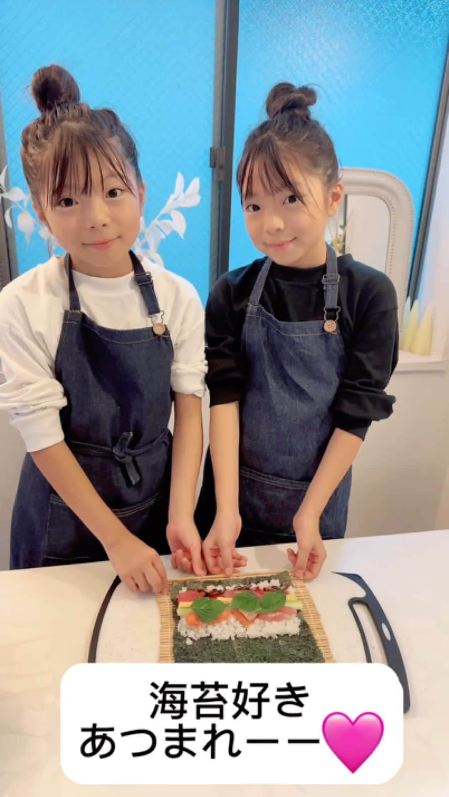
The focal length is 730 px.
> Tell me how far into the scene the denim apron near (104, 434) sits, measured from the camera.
The camera is 116.4cm from the denim apron near (104, 434).
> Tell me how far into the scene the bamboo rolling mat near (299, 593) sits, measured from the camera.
The camera is 109.7cm from the bamboo rolling mat near (299, 593).
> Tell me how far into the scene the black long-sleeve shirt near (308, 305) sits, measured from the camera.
The camera is 119.7cm from the black long-sleeve shirt near (308, 305).
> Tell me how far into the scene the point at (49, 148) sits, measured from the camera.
The camera is 100.7cm from the point at (49, 148).
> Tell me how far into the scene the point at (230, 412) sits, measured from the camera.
The camera is 122.7cm from the point at (230, 412).
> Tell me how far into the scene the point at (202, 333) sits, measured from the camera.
The camera is 120.2cm from the point at (202, 333).
